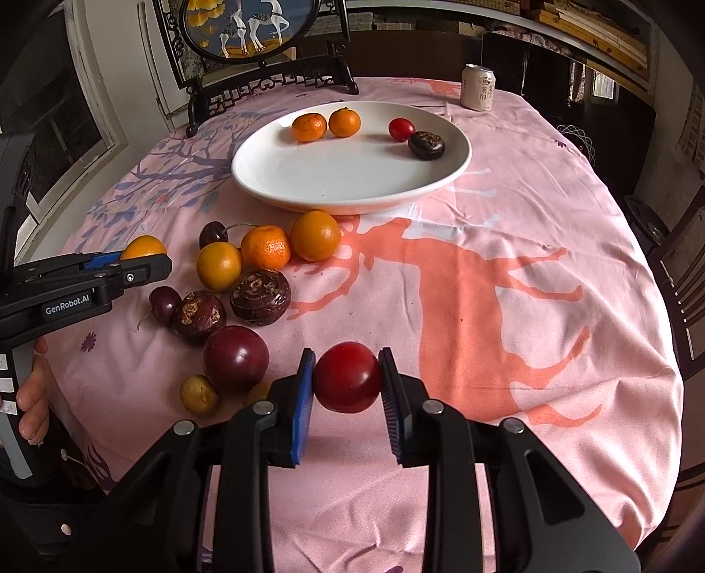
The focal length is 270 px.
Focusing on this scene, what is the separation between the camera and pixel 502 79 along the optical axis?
7.125 feet

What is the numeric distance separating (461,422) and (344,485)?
7.9cm

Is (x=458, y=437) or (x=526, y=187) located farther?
(x=526, y=187)

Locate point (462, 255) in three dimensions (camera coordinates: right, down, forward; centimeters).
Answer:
(8.6, -2.4, 19.2)

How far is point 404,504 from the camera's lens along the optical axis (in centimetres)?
9.9

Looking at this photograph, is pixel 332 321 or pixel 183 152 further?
pixel 183 152

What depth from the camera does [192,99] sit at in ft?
1.413

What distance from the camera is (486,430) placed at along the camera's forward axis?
0.233 feet

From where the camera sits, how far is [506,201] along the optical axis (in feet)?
0.730

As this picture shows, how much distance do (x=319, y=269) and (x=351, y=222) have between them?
0.053 meters

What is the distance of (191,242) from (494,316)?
26.8 cm

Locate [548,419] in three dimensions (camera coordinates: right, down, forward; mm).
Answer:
(112, 74, 107)

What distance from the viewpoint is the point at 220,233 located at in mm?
209

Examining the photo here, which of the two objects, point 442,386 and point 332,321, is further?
point 332,321

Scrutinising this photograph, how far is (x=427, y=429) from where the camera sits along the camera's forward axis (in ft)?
0.238

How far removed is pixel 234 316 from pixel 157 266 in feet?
0.218

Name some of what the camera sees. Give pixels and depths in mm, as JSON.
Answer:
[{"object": "drink can", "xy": [477, 86], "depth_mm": 349}, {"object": "plum", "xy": [235, 357], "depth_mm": 131}, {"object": "small red fruit", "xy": [346, 376], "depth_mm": 102}]

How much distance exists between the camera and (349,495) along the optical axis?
10.5cm
